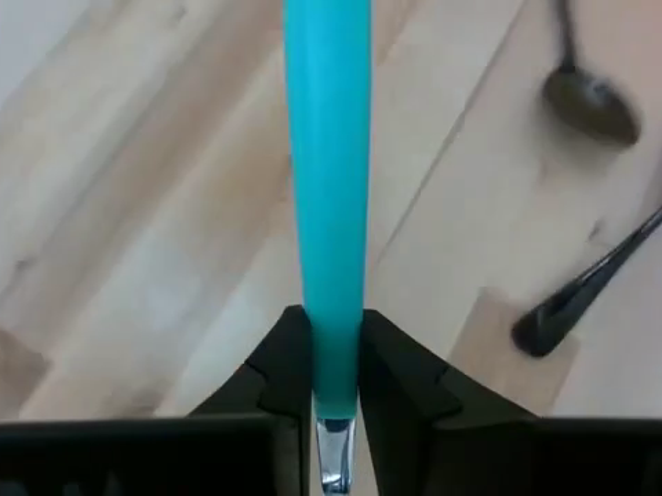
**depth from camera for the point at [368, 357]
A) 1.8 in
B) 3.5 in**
B

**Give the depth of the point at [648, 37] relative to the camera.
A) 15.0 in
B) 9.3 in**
B

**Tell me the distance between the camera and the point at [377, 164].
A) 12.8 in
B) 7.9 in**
B

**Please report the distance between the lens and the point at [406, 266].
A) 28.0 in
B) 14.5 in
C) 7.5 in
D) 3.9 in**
C

